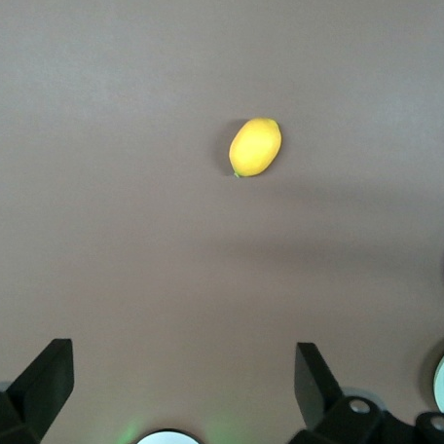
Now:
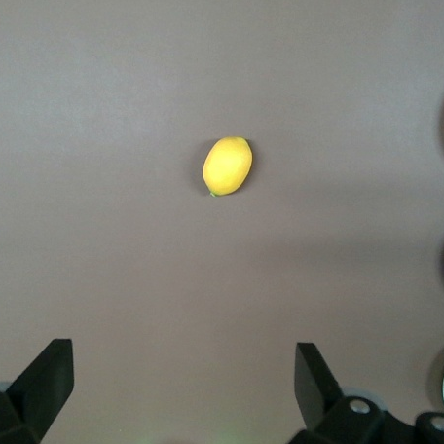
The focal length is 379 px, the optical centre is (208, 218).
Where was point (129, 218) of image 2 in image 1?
[147, 192]
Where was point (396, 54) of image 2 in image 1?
[431, 51]
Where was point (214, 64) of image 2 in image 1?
[250, 42]
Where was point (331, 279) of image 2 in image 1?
[341, 269]
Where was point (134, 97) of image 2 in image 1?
[165, 67]
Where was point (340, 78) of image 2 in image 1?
[374, 70]
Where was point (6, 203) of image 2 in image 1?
[18, 166]
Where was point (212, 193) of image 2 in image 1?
[237, 173]
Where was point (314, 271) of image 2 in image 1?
[325, 259]
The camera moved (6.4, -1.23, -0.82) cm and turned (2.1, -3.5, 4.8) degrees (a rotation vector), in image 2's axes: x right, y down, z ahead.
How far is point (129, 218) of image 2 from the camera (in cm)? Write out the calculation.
Same point in image 1: (147, 192)
Lens distortion: small
With the camera's turn undone = (147, 192) rotated by (-2.1, 3.5, -4.8) degrees = (169, 210)
Shift in x = 169 − 129 = 40 px
Pixels from centre = 169 − 208 = -39 px
Depth = (focal length × move right − pixels from centre × move ahead) / shift = (379 × 6.4 − (-39) × (-0.82)) / 40 = (2425.6 − 31.98) / 40 = 2393.62 / 40 = 59.8 cm
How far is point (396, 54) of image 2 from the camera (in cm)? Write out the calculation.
Same point in image 1: (431, 51)
Lens distortion: small
With the camera's turn undone = (431, 51) rotated by (-2.1, 3.5, -4.8) degrees = (445, 42)
Shift in x = 445 − 396 = 49 px
Pixels from centre = 445 − 208 = 237 px
Depth = (focal length × move right − pixels from centre × move ahead) / shift = (379 × 6.4 − 237 × (-0.82)) / 49 = (2425.6 − (-194.34)) / 49 = 2619.94 / 49 = 53.5 cm
